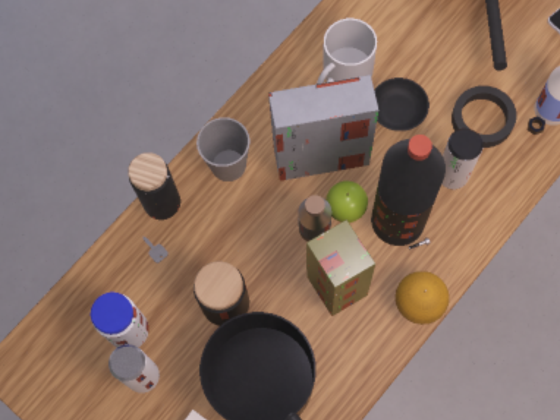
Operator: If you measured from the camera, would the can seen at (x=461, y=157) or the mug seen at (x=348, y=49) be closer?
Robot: The can
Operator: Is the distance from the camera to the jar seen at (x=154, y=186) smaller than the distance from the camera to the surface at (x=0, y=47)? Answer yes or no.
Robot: Yes
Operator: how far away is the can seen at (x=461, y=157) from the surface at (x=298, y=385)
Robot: 0.43 metres
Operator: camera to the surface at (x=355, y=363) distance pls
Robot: 1.39 metres
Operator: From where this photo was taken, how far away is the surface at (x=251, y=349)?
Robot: 1.40 metres
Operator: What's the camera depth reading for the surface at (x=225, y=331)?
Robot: 1.35 metres
